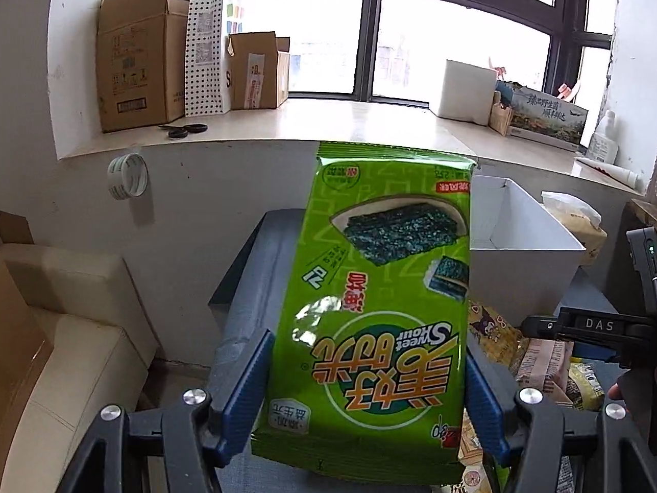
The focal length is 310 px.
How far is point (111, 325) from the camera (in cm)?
57.5
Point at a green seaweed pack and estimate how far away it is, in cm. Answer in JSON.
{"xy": [379, 306], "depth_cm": 11.0}
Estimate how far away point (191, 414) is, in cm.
6.4
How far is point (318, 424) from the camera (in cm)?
9.3
